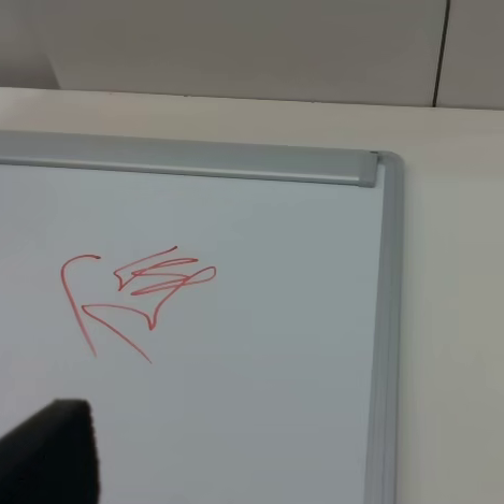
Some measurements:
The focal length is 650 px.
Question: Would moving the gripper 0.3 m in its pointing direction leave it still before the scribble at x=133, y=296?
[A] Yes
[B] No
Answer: [B] No

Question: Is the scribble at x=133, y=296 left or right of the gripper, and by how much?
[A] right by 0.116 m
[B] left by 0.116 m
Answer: [B] left by 0.116 m

